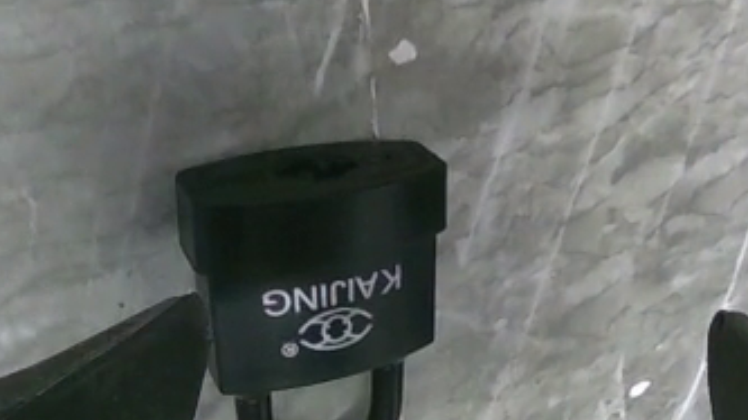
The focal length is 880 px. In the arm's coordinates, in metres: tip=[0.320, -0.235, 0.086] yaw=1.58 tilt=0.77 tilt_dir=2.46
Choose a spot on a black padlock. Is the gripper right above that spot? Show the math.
Black padlock: pixel (306, 243)
Where the gripper would land: (350, 244)
Error right in the image: about -0.009 m
Error up in the image: about 0.002 m
Image right, in the arm's axes = (cos(yaw), sin(yaw)) = (cos(1.58), sin(1.58)) = (-0.009, 1.000)
Image up, in the arm's axes = (-sin(yaw), cos(yaw)) = (-1.000, -0.009)
Move = error right * image right + error up * image up = -0.009 * (-0.009, 1.000) + 0.002 * (-1.000, -0.009) = (-0.002, -0.009) m
Target = tip + move = (0.320, -0.235) + (-0.002, -0.009) = (0.318, -0.244) m
Distance to move = sqrt((-0.002)^2 + (-0.009)^2) = 0.009 m
Lined up (within 0.02 m)? 0.009 < 0.02, so yes
